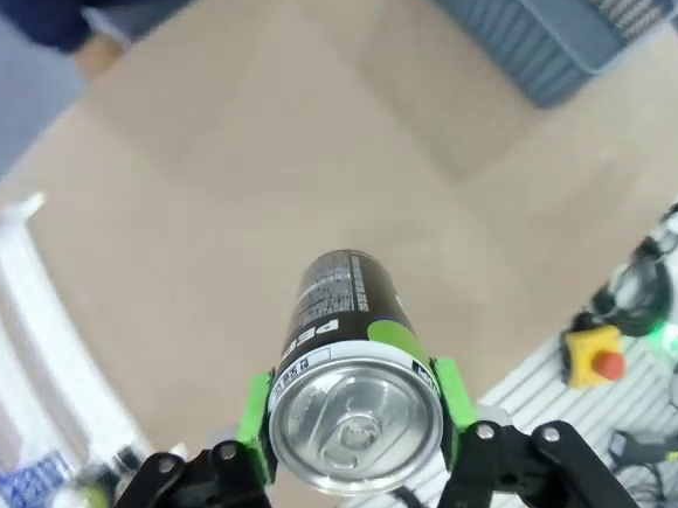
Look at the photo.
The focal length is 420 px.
viewer distance to the surface at x=277, y=238 (cm) ... 43.6
the surface at x=552, y=211/the surface at x=242, y=465 closer to camera ... surface at x=242, y=465
the surface at x=502, y=117 distance from lens (cm) ... 44.0
